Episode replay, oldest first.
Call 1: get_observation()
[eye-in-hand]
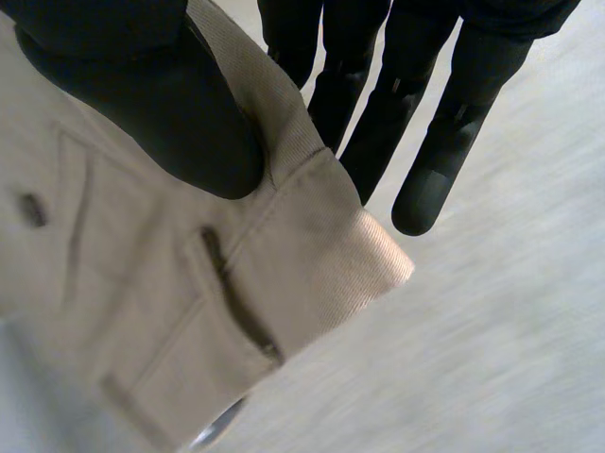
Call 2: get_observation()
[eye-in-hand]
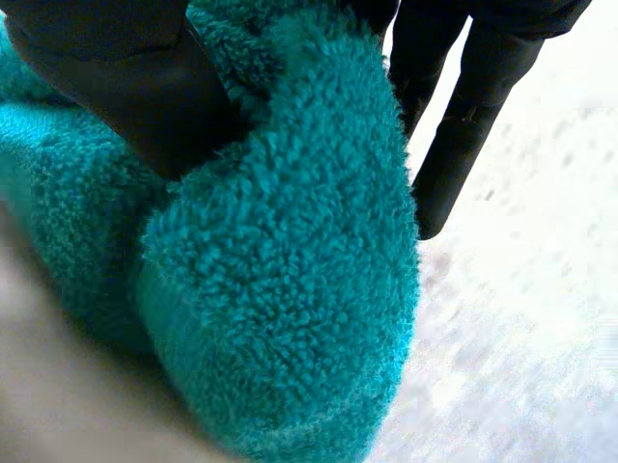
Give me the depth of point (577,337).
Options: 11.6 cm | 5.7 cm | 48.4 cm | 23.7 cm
48.4 cm
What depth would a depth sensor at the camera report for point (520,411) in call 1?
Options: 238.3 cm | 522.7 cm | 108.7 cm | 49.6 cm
49.6 cm
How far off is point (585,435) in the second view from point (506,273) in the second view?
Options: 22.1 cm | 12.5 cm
22.1 cm
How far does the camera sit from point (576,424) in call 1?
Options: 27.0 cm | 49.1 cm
49.1 cm
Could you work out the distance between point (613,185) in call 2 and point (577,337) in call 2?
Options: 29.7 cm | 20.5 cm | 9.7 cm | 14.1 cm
20.5 cm
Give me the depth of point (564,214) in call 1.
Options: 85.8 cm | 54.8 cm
54.8 cm
